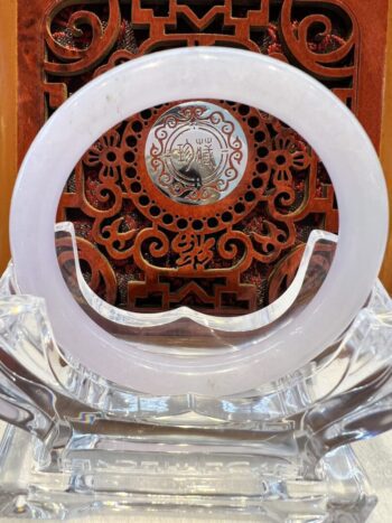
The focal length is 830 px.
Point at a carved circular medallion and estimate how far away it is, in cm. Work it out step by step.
Location: (196, 152)
Endpoints: (180, 202), (212, 103)
Span in pixels = √((212 − 180)² + (202 − 103)²) = 104 px
Physical span ≈ 2.7 cm
Depth = focal length × physical span / span in pixels = 830 × 2.7 / 104 = 21.5 cm
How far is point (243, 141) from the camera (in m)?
0.216
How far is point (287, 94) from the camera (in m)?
0.145
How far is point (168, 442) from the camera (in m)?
0.144
